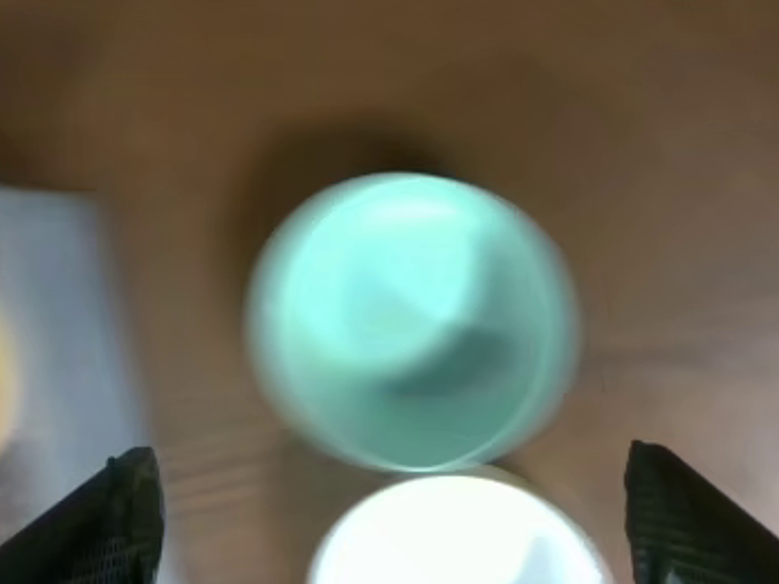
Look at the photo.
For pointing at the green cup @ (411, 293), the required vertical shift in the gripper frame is down.
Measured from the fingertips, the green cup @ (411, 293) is 0.242 m away.
